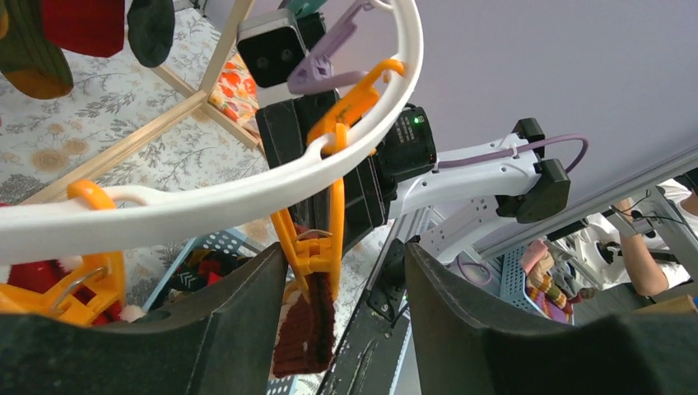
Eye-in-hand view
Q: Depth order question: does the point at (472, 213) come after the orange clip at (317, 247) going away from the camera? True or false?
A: True
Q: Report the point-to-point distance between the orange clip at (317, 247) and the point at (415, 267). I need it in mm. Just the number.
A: 40
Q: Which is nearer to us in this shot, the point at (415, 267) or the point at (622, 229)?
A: point at (415, 267)
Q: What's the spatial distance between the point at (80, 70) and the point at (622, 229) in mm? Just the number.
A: 1306
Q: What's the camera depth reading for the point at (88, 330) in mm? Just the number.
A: 41
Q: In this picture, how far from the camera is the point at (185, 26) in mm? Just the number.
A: 792
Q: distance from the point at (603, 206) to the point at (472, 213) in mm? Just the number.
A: 489
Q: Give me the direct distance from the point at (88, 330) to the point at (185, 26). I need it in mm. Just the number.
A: 921
